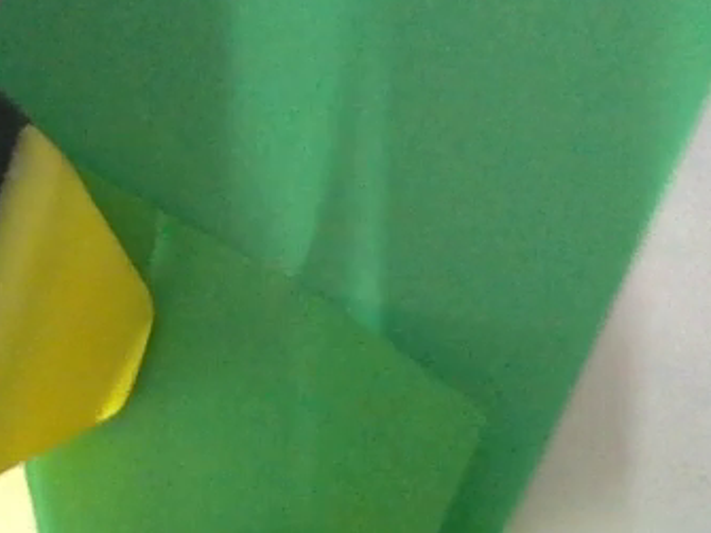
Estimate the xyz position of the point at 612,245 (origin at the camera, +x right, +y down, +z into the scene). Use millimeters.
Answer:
(29, -2, 98)

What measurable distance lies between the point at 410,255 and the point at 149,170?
38mm

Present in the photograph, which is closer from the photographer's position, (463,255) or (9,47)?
(463,255)

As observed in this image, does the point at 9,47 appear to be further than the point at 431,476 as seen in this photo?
Yes

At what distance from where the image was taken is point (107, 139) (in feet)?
0.380

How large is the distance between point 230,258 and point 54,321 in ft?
0.101

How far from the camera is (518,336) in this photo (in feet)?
0.325

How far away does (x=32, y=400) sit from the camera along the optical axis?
0.081 metres

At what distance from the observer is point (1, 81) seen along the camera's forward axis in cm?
12.2

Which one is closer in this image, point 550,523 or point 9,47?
point 550,523

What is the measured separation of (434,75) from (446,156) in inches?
0.42

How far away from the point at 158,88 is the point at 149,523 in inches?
2.31

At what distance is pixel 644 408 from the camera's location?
0.095 metres

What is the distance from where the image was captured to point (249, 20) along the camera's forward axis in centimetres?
11.4

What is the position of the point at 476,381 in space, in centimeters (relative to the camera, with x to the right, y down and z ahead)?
(1.4, 1.4, 9.9)

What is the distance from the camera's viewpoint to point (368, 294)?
104mm

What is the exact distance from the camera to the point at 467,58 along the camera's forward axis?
106 mm

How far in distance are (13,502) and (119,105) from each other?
0.057m

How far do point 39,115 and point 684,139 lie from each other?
0.086 meters

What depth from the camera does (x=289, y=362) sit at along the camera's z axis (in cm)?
10.4

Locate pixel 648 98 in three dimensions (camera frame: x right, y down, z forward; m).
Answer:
(0.034, -0.019, 0.100)
